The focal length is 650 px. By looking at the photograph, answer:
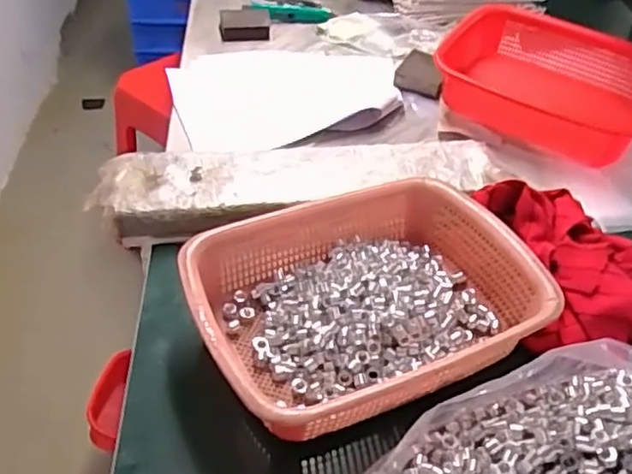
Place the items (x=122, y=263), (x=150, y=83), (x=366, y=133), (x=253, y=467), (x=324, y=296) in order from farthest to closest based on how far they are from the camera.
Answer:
(x=122, y=263)
(x=150, y=83)
(x=366, y=133)
(x=324, y=296)
(x=253, y=467)

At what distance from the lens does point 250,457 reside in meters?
0.511

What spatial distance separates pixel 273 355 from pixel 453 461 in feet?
0.572

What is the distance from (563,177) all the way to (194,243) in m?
0.481

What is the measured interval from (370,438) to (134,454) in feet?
0.613

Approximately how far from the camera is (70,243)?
1778mm

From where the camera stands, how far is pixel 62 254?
5.814 feet

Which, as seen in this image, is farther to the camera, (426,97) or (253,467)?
(426,97)

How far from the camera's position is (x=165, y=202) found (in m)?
0.665

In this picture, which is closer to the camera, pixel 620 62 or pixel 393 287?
pixel 393 287

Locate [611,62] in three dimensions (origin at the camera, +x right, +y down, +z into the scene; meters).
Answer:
(0.414, -0.245, 0.908)

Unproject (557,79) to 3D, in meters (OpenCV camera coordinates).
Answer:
(0.346, -0.225, 0.927)

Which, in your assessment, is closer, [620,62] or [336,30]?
[620,62]

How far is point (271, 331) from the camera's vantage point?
57.3cm

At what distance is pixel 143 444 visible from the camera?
507 millimetres

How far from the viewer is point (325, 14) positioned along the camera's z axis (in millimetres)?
1076

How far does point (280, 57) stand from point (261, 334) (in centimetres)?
57.7

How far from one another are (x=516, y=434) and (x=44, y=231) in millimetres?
1604

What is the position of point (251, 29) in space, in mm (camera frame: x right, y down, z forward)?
(-102, -329, 1024)

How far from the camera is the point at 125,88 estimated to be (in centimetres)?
135.3

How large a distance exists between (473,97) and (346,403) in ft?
1.811

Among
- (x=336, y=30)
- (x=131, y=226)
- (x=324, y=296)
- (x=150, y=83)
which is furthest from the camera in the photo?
(x=150, y=83)

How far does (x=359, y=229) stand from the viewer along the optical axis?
0.656m
